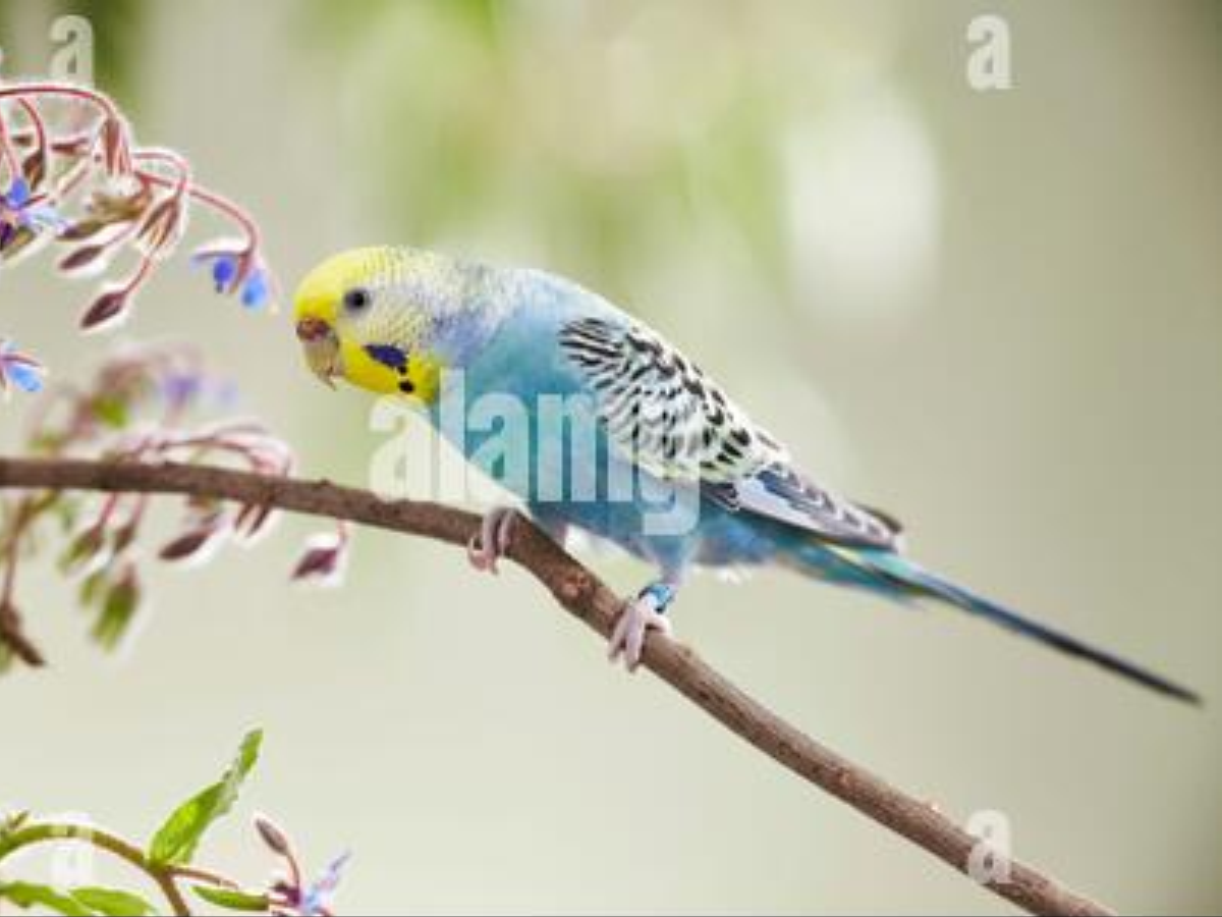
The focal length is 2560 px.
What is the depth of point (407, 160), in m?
0.60
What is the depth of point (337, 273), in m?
0.43
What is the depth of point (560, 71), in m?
0.58
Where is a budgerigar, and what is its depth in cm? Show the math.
Location: (612, 432)
Endpoints: (307, 279), (1192, 695)
Apparent size = √((1192 − 307)² + (695 − 279)²) = 978 px
True size ≈ 18.0 cm
Depth = focal length × true size / apparent size = 2560 × 18.0 / 978 = 47.1 cm
